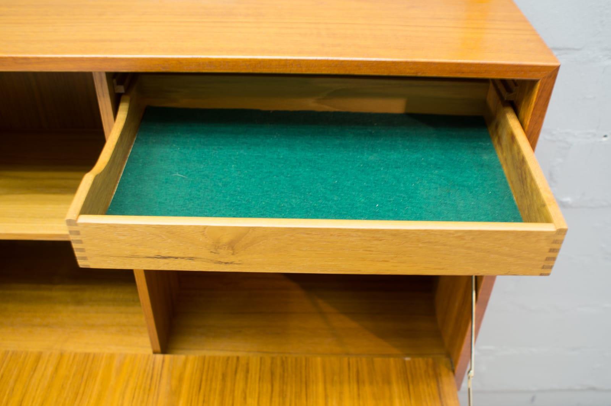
The picture puts the green felt drawer liner at a depth of 81.5 centimeters.
The longest visible dimension of the drawer front panel near 313,249 is 39.8 centimeters.
From where the picture was taken, the vertical divider panel near 157,304 is about 91.4 centimeters away.
Along its longest axis, the green felt drawer liner measures 36.7 centimeters.
